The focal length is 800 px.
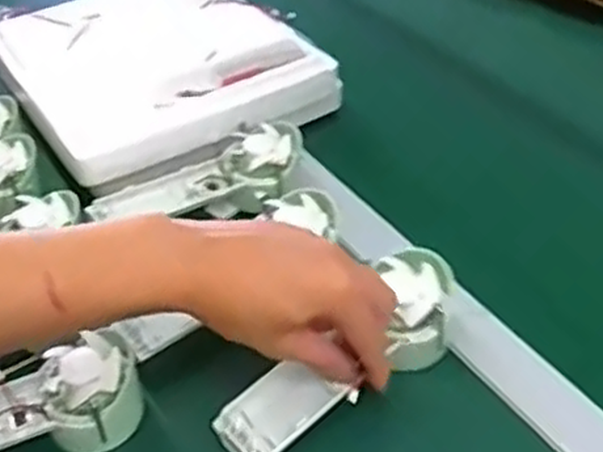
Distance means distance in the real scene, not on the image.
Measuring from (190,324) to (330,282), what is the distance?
125 millimetres

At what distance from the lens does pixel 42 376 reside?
49.7cm

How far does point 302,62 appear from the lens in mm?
687

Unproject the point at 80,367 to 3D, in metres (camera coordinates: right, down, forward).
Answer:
(-0.135, 0.087, 0.488)

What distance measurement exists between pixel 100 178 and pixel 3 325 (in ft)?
0.836

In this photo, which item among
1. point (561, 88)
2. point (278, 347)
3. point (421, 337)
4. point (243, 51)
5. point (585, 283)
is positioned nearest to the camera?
point (278, 347)

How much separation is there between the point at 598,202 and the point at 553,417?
0.480 meters

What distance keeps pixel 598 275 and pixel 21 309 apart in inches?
29.75

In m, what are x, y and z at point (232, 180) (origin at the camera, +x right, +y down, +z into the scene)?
(-0.055, -0.036, 0.630)

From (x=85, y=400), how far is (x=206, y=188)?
0.207m

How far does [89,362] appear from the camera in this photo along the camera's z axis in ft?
1.602

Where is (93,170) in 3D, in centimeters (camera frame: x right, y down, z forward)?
(-16.3, -4.3, 61.7)

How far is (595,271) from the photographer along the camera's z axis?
0.971 metres

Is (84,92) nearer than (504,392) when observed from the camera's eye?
No

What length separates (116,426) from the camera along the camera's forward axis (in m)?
0.493

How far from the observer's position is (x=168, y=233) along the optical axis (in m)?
0.408

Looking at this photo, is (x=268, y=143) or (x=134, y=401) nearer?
(x=134, y=401)

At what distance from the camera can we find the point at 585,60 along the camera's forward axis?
2.772ft

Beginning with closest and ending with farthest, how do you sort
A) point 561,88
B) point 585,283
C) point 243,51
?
point 243,51 → point 561,88 → point 585,283

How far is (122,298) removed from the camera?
0.403 m

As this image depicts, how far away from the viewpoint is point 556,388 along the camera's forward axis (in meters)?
0.514

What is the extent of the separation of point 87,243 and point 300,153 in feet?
0.887

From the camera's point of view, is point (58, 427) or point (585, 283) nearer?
point (58, 427)
